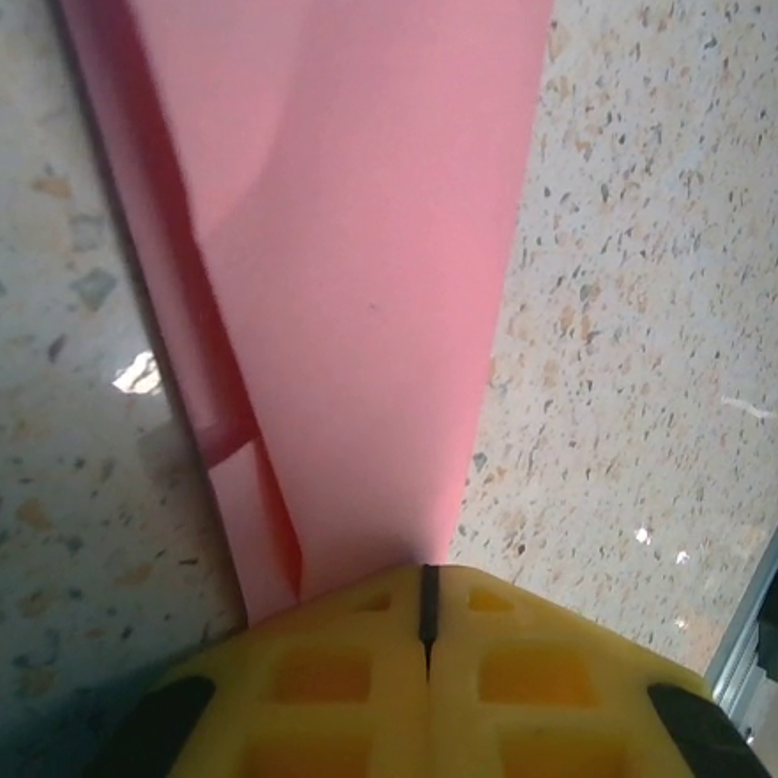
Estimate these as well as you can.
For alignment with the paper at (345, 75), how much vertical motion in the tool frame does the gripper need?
Shift 67 mm up to line up.
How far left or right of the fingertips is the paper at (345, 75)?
Roughly 8 mm to the left for the paper at (345, 75).
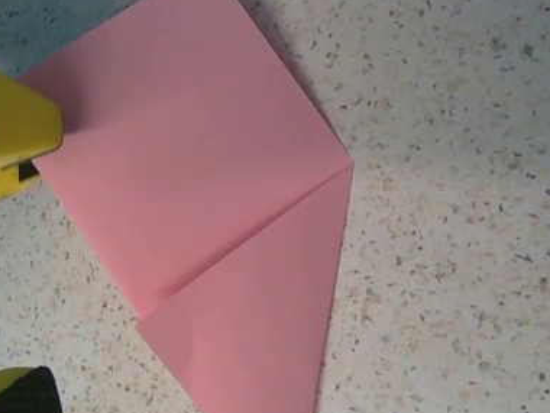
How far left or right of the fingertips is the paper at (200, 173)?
Roughly 43 mm to the left for the paper at (200, 173).
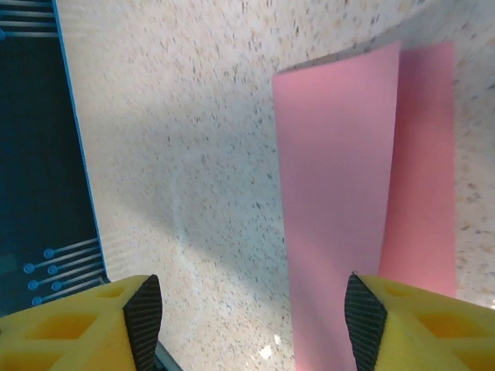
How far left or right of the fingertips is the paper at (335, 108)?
Roughly 41 mm to the right for the paper at (335, 108).
